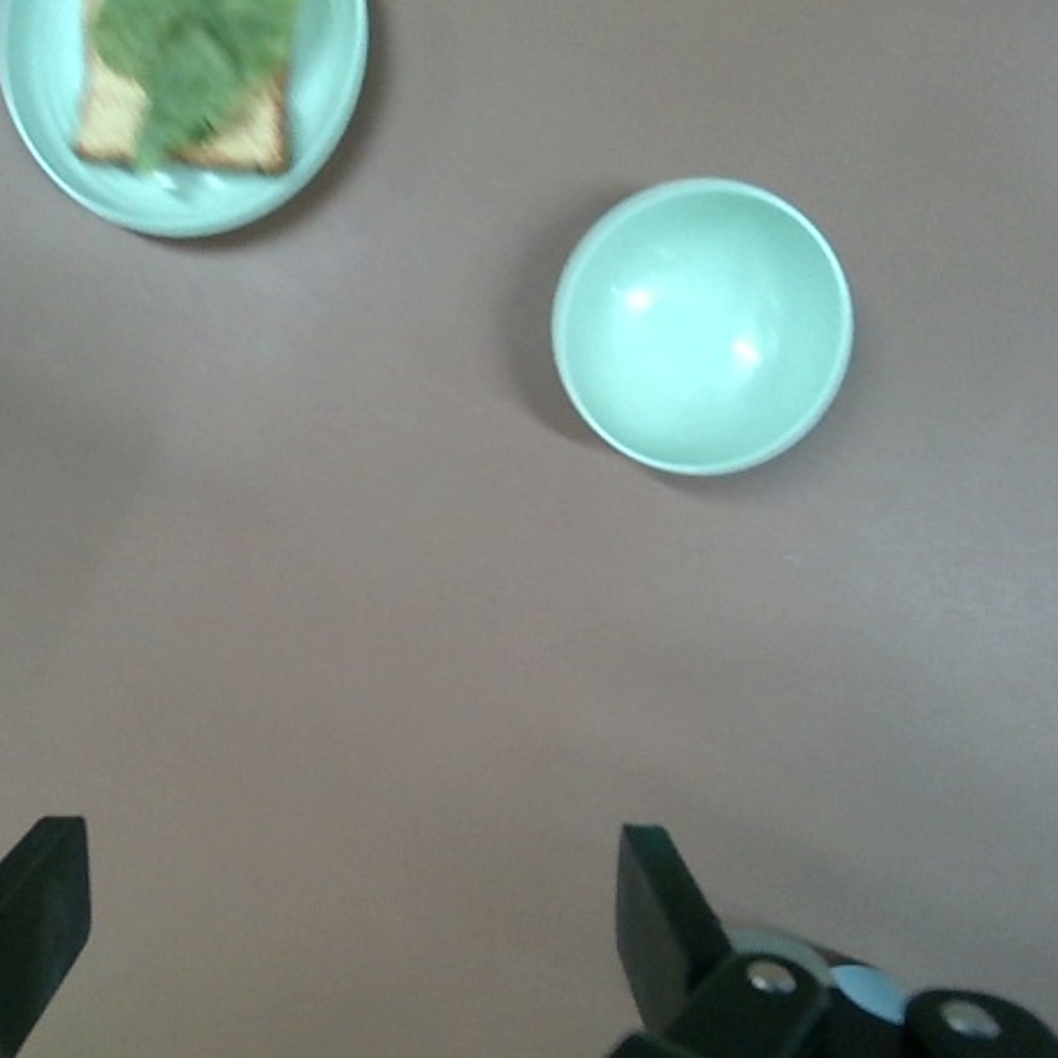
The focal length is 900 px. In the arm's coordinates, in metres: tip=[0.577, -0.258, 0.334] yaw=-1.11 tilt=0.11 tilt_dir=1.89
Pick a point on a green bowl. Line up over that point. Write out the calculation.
Green bowl: pixel (706, 302)
Going straight down, the gripper lands at: (460, 598)
Gap right in the image: about 0.130 m
Gap up in the image: about 0.156 m
Image right, in the arm's axes = (cos(yaw), sin(yaw)) = (cos(-1.11), sin(-1.11)) = (0.445, -0.896)
Image up, in the arm's axes = (-sin(yaw), cos(yaw)) = (0.896, 0.445)
Move = gap right * image right + gap up * image up = 0.130 * (0.445, -0.896) + 0.156 * (0.896, 0.445) = (0.198, -0.047) m
Target = tip + move = (0.577, -0.258) + (0.198, -0.047) = (0.775, -0.305) m
Length of the move = sqrt(0.198^2 + (-0.047)^2) = 0.204 m
Lined up already (within 0.02 m)? 0.204 >= 0.02, so no
